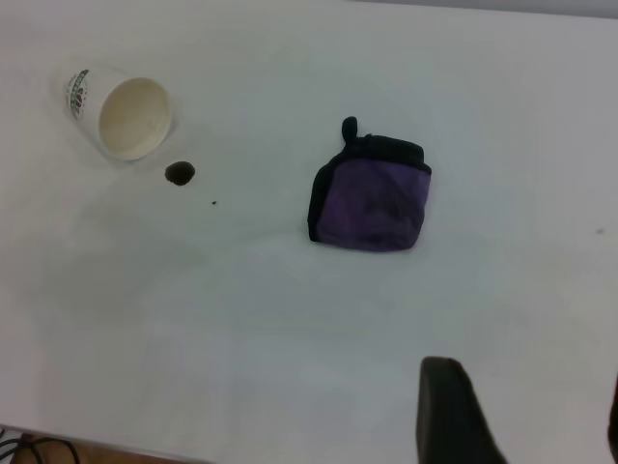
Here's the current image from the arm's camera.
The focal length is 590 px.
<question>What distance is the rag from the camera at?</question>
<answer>The camera is 56.0 cm from the rag.</answer>
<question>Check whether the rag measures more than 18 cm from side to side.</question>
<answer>No</answer>
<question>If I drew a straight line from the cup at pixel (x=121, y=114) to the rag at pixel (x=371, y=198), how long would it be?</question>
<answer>27.6 cm</answer>
